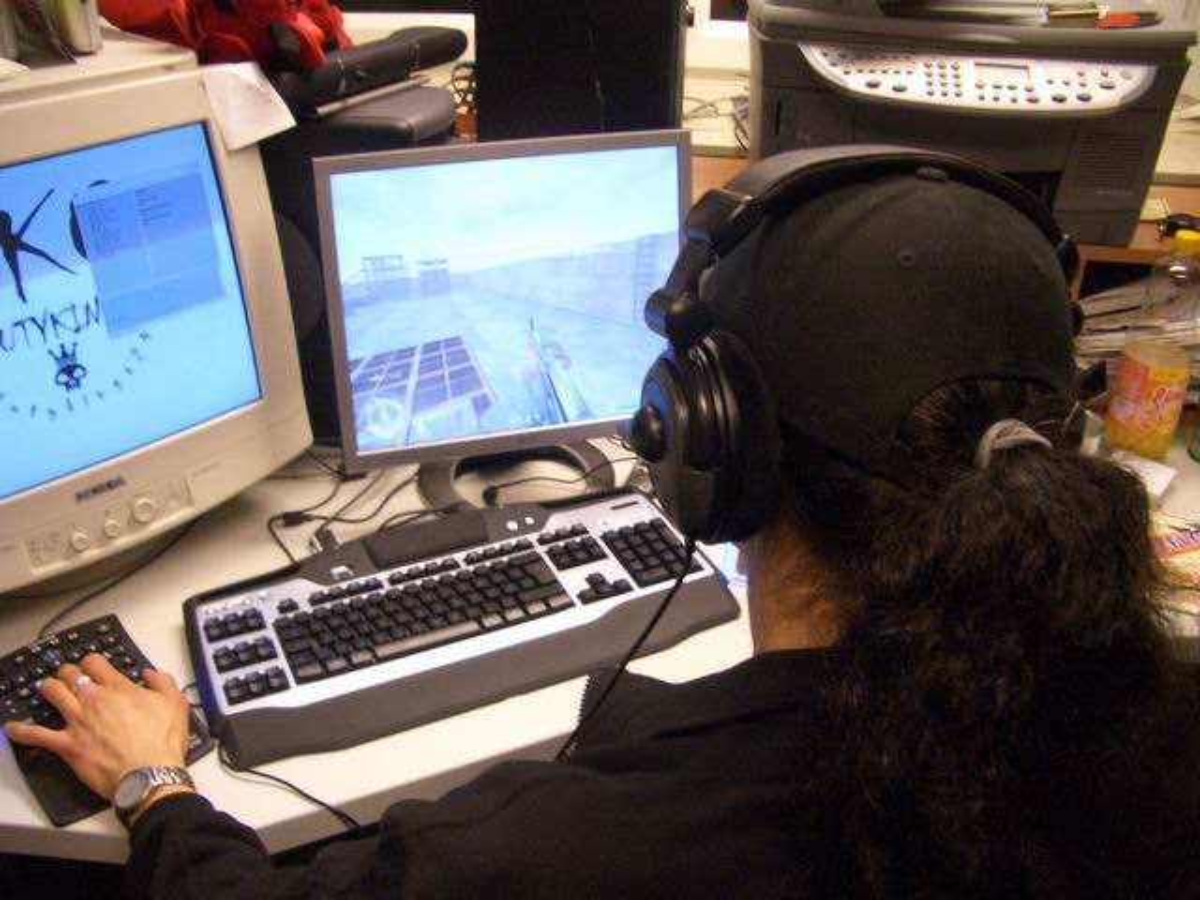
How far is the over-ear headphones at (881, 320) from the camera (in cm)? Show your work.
Edge pixels: (645, 323), (1077, 323)
Real size ≈ 21.5 cm
Size in the image = 1077 - 645 = 432 px
Focal length ≈ 1210 px
Depth = focal length × real size / size in the image = 1210 × 21.5 / 432 = 60.2 cm
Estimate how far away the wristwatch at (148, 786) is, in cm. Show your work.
Edge pixels: (115, 812), (186, 768)
Real size ≈ 6.6 cm
Size in the image = √((186 - 115)² + (812 - 768)²) = 84 px
Depth = focal length × real size / size in the image = 1210 × 6.6 / 84 = 95.1 cm
